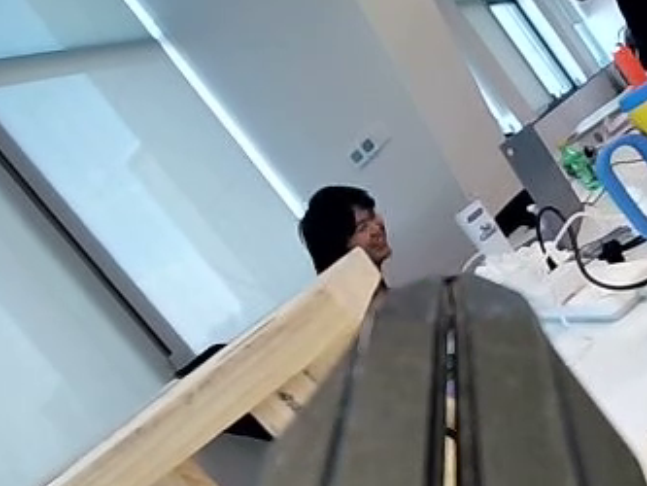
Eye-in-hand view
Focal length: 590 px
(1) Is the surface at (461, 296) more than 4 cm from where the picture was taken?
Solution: Yes.
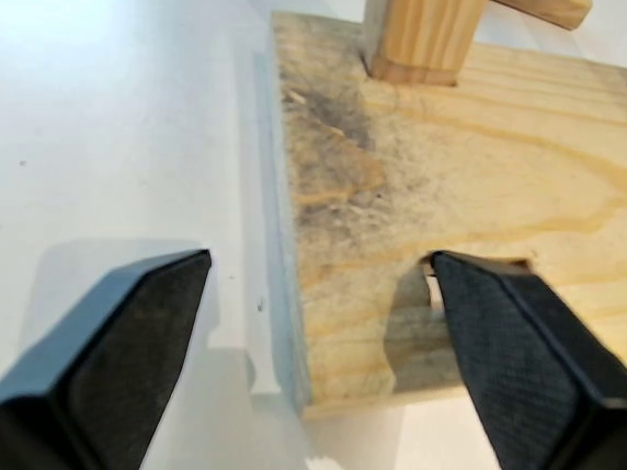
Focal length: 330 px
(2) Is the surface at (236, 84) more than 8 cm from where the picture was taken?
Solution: Yes.
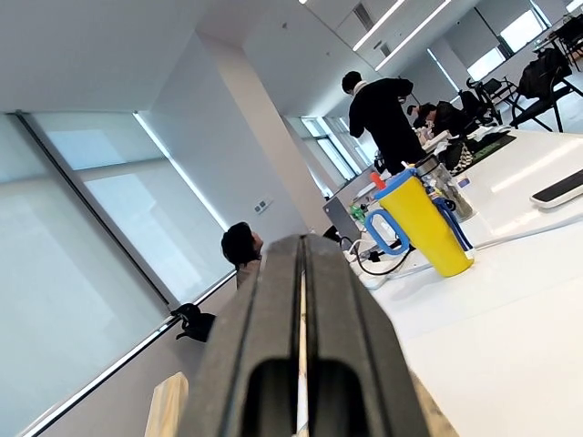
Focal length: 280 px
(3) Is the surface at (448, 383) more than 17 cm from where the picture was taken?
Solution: Yes.
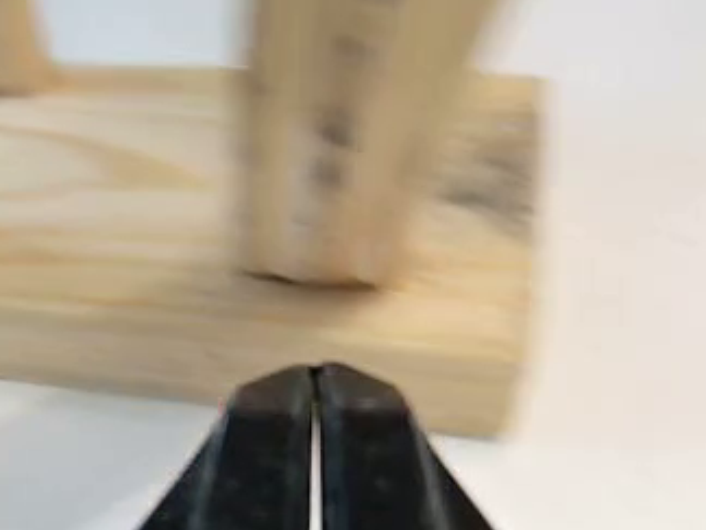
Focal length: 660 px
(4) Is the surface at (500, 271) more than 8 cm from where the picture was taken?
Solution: Yes.
